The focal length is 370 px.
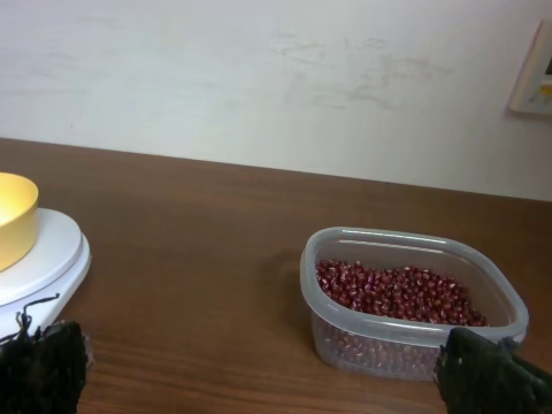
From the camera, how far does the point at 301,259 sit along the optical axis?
0.986 feet

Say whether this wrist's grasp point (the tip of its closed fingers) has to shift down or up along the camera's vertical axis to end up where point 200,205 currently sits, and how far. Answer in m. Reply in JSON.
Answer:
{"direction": "up", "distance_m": 0.037}

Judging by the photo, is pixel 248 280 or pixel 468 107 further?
pixel 468 107

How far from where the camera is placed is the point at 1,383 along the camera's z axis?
65 millimetres

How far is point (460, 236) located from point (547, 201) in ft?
0.842

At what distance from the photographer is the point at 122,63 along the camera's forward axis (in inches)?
22.08

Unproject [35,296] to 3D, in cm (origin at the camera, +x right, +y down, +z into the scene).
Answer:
(-19.3, 7.2, 29.3)

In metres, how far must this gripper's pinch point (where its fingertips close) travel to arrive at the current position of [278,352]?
0.227

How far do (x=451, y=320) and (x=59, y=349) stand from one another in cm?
29.2

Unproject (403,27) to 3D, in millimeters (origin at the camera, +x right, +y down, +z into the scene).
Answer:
(176, -250, 519)

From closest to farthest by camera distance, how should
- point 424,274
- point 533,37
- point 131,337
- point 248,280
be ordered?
point 131,337
point 424,274
point 248,280
point 533,37

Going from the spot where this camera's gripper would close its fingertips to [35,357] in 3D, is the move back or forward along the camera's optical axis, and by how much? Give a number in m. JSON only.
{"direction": "back", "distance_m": 0.021}

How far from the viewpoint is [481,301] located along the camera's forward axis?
0.310m

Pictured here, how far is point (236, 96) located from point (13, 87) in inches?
14.29

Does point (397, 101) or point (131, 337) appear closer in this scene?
point (131, 337)

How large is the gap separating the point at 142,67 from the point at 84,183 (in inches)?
7.73

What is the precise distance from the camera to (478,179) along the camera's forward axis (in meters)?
0.628

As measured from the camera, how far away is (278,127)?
1.964ft

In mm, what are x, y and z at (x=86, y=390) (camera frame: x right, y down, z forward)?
(-133, 129, 258)

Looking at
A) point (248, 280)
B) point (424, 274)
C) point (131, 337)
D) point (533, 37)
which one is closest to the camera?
point (131, 337)

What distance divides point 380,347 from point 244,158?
16.85 inches

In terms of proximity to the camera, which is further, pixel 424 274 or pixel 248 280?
pixel 248 280

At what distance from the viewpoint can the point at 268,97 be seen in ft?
1.891

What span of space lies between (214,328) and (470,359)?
264 millimetres

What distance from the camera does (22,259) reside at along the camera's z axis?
307mm

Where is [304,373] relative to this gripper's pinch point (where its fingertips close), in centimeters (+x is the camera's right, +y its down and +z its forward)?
(2.4, 9.5, 19.6)

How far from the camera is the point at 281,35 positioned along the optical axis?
53.2 cm
